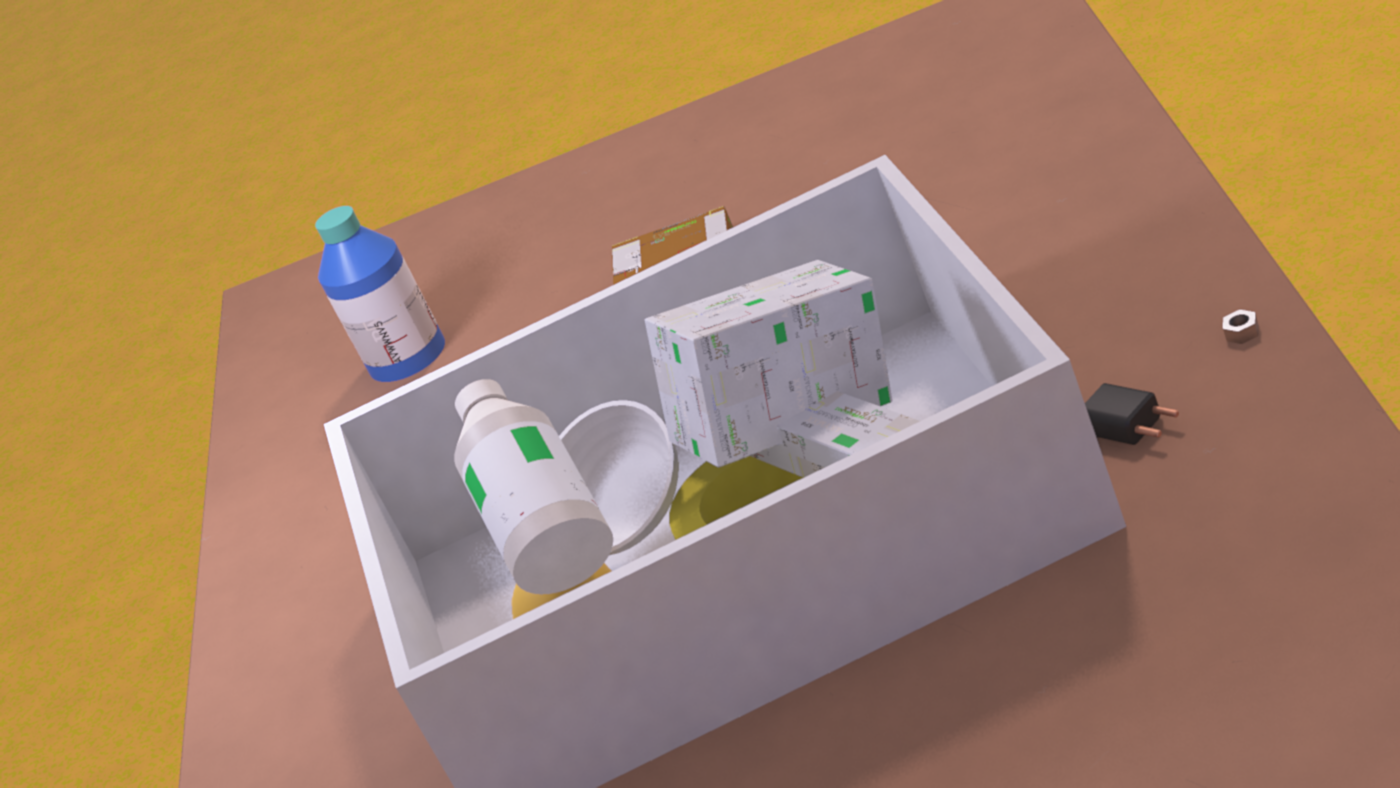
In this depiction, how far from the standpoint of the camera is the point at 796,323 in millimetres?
1357

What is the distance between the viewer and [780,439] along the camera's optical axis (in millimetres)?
1370

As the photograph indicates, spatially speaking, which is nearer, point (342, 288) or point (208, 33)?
point (342, 288)

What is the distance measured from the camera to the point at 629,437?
1457 millimetres

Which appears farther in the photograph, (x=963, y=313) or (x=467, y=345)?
(x=467, y=345)

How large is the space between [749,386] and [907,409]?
169 millimetres

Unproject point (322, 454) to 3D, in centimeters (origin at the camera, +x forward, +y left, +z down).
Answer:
(171.3, 27.6, 4.4)

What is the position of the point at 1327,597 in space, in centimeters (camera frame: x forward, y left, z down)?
(121.9, -32.6, 10.6)

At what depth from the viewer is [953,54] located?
1.860 m

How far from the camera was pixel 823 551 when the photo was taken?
4.180ft

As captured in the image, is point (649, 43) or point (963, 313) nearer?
point (963, 313)

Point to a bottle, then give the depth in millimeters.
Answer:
(528, 492), 1327 millimeters

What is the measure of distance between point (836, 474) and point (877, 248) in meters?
0.316

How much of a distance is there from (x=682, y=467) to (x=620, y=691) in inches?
10.69

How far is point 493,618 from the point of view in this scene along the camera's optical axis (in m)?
1.466

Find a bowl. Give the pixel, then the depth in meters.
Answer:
(625,467), 1.456 meters

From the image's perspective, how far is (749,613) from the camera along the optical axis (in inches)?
50.39

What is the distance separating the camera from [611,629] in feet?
4.135

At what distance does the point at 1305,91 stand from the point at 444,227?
4.981 ft
